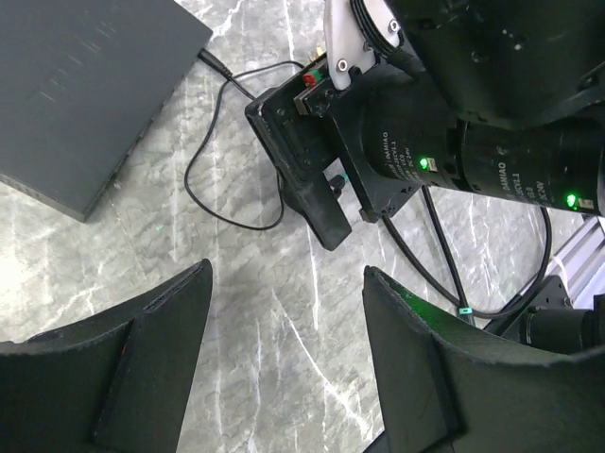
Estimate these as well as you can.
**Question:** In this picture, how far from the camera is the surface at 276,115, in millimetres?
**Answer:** It's about 178 mm away.

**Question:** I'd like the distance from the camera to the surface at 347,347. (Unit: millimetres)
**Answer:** Roughly 298 mm.

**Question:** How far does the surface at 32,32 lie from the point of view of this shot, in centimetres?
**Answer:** The depth is 20 cm.

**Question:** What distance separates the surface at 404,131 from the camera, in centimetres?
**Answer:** It's 17 cm away.

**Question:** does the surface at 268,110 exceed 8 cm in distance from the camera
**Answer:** Yes

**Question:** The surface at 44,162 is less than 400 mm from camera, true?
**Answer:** Yes

